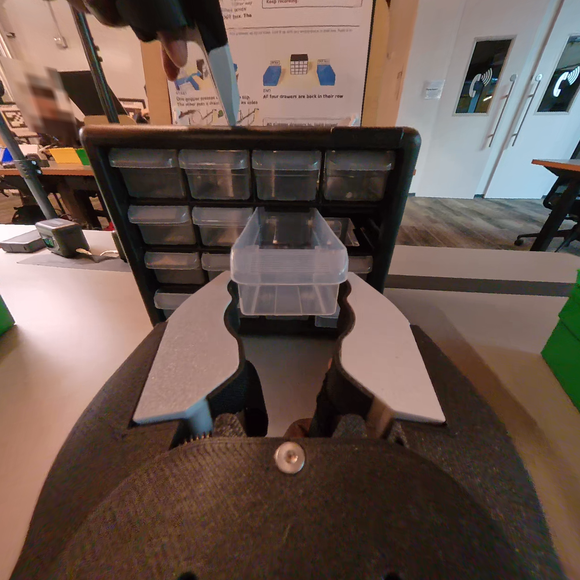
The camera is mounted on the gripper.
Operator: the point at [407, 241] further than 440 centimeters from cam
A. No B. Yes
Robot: A
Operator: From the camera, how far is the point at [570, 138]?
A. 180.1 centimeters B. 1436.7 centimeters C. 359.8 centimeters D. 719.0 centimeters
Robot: C
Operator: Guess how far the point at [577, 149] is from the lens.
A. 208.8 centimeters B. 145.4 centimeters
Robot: A
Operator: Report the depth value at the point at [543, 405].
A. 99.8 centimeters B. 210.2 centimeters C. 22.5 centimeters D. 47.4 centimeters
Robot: C
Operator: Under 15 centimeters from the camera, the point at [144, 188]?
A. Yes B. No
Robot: B
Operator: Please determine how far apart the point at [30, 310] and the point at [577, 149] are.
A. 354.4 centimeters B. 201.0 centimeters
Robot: A
